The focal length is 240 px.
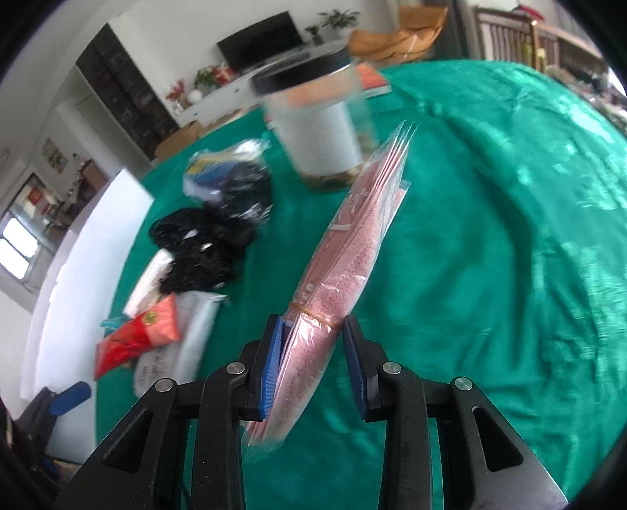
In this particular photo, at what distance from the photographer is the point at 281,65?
133mm

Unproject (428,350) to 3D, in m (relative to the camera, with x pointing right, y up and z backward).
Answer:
(0.065, -0.050, -0.115)

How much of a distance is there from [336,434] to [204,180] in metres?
0.236

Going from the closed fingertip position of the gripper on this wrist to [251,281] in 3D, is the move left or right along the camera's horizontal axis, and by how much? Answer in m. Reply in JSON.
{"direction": "left", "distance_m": 0.048}

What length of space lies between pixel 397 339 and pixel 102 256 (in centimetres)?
41.0

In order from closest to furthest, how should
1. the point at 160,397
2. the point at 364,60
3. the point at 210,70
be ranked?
the point at 160,397 → the point at 364,60 → the point at 210,70

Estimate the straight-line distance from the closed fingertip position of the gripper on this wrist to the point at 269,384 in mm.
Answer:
54

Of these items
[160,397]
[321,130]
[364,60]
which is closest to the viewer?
[160,397]

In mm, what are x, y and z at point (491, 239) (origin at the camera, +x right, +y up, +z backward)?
(124, 14, -131)

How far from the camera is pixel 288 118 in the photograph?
155mm

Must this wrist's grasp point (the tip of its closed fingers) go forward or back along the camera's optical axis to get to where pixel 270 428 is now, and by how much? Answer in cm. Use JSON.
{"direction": "back", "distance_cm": 5.0}

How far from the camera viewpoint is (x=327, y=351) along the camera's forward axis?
0.334 ft

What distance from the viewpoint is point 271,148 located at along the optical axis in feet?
1.016

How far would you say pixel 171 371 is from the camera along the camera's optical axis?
14.4 centimetres

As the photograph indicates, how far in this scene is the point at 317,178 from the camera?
0.655ft

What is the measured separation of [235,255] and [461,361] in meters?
0.187

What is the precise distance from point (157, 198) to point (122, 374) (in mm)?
346

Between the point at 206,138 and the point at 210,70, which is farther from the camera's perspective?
the point at 210,70

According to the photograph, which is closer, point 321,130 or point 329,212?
point 321,130

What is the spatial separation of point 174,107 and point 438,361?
341.1cm

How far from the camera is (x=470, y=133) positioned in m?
0.189

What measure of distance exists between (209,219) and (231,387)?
0.182 m

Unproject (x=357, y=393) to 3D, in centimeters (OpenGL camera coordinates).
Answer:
(1.6, -4.5, -7.1)

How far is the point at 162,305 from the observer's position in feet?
0.546

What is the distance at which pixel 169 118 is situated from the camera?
233.5 centimetres

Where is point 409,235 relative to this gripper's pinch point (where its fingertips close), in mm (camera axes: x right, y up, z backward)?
(69, 53, -30)
